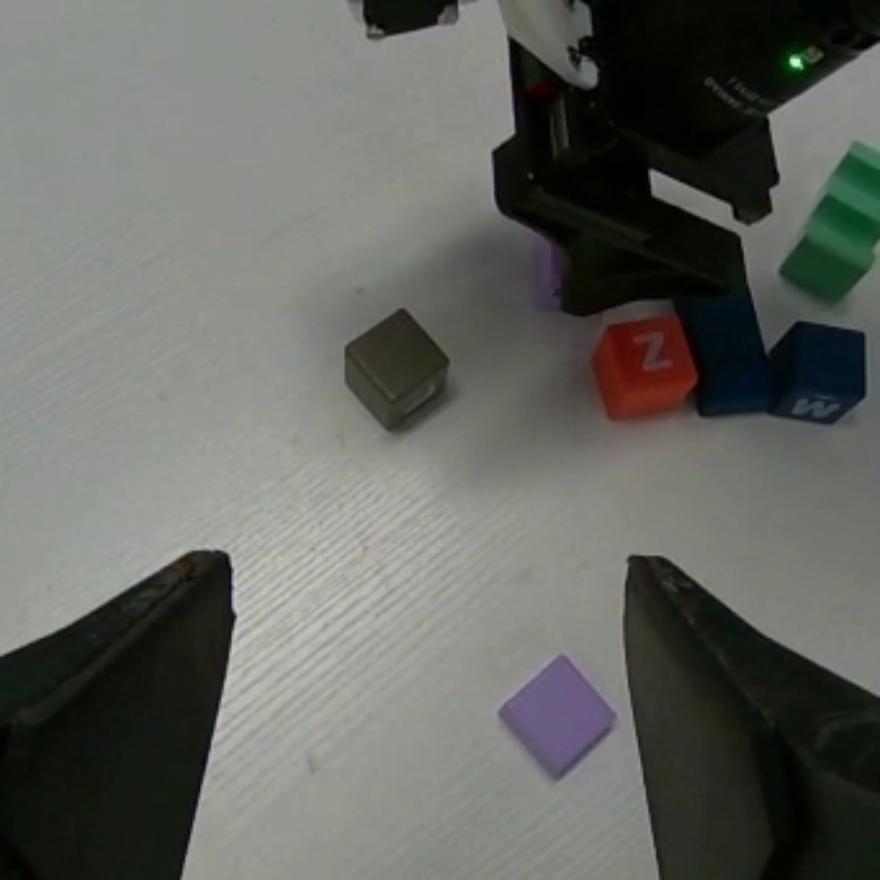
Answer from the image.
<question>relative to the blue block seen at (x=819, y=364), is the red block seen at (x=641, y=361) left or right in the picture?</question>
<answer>left</answer>
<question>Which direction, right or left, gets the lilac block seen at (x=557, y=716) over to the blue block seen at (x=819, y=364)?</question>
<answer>right</answer>
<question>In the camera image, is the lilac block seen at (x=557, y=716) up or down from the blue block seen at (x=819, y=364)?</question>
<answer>down</answer>
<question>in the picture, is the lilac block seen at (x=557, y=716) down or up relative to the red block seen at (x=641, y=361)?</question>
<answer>down</answer>
